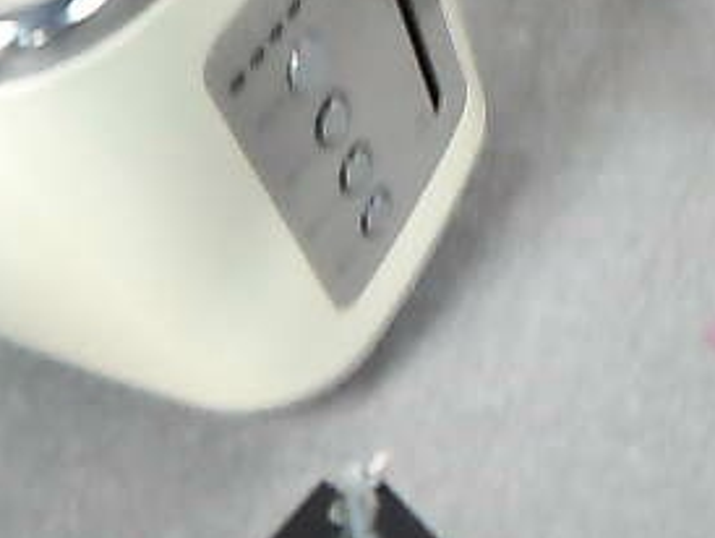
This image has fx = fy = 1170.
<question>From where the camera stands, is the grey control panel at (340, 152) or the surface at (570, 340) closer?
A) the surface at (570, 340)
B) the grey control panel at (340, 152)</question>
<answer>B</answer>
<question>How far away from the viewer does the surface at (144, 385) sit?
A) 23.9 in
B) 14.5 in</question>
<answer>B</answer>
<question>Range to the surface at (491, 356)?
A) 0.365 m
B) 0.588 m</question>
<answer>A</answer>
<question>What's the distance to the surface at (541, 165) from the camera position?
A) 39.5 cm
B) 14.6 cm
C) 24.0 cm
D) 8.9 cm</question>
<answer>A</answer>
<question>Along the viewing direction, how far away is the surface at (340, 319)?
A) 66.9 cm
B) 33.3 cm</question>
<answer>B</answer>
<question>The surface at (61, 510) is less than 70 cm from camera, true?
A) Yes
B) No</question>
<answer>A</answer>
